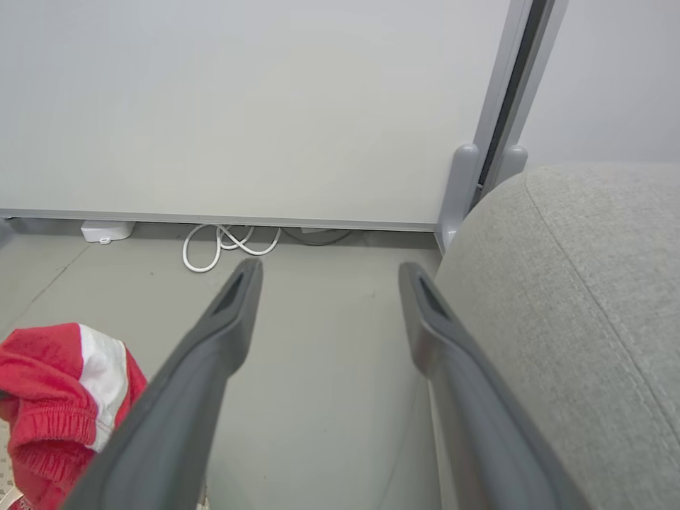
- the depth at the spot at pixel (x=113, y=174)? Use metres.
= 0.618
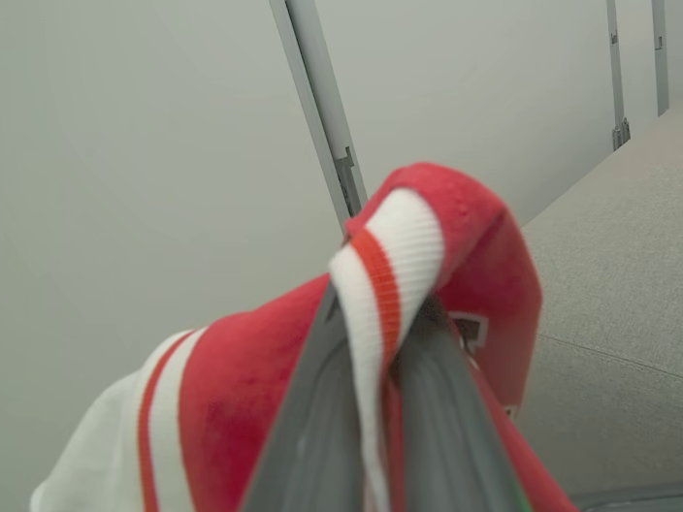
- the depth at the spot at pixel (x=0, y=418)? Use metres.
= 0.534
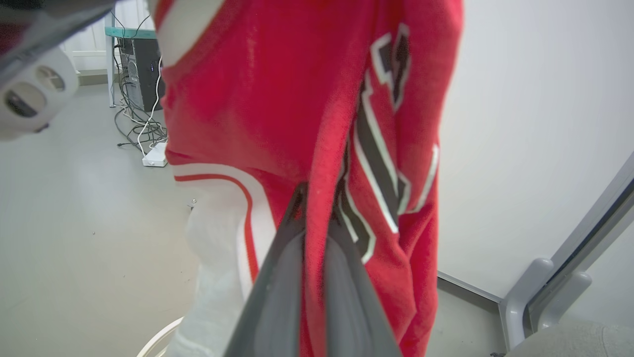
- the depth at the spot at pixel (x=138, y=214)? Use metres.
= 0.816
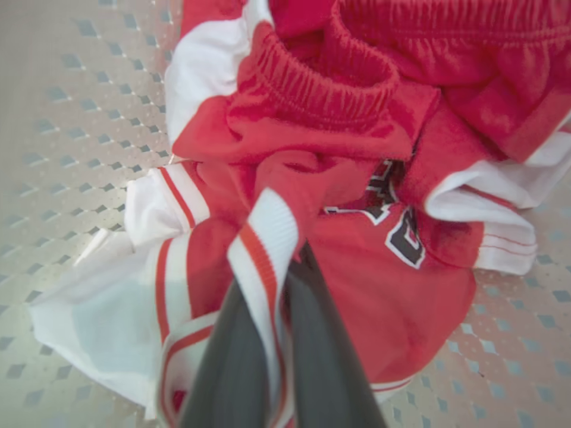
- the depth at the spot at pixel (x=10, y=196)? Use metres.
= 0.116
